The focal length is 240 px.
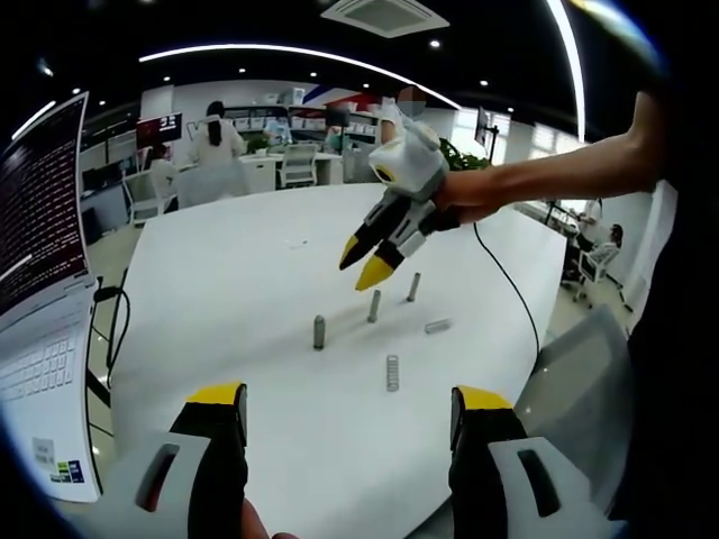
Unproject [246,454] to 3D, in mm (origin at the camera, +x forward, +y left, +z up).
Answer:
(186, 115, -187)

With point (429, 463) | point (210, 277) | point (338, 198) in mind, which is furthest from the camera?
point (338, 198)

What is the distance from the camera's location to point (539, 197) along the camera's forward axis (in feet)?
0.725

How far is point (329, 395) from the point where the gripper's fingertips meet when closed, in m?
0.177

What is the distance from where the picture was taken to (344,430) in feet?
0.757

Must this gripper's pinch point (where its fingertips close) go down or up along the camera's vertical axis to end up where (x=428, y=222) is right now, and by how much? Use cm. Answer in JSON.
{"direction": "up", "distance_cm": 12.3}

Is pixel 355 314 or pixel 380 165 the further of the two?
pixel 355 314

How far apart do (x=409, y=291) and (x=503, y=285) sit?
0.995ft

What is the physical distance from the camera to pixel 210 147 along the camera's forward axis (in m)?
1.760

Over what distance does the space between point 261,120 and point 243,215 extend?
5.200m

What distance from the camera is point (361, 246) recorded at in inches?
12.17

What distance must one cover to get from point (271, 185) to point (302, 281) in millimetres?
2721

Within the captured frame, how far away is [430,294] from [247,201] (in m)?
0.834

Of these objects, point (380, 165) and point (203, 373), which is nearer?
point (380, 165)

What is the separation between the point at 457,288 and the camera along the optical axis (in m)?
0.501

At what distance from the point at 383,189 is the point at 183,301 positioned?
119.7cm

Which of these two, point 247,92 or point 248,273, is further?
point 247,92

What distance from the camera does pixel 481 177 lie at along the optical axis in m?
0.236

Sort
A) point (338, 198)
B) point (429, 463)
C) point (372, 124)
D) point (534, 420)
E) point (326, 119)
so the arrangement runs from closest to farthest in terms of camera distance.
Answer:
point (429, 463), point (534, 420), point (338, 198), point (326, 119), point (372, 124)

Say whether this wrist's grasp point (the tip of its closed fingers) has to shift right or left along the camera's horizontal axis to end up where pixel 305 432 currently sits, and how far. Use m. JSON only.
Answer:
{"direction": "left", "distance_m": 0.058}

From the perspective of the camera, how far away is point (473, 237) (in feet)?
2.633

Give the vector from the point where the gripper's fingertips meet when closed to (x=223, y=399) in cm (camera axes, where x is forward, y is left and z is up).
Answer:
(-3.7, 5.8, 0.9)

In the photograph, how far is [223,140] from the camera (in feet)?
5.890

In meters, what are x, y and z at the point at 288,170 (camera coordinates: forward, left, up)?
(2.764, 0.850, 1.433)

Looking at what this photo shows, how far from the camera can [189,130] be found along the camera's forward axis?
11.586 feet

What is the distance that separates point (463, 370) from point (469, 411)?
10.67 inches

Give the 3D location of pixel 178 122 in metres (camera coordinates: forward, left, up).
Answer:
(1.905, 2.261, 2.030)
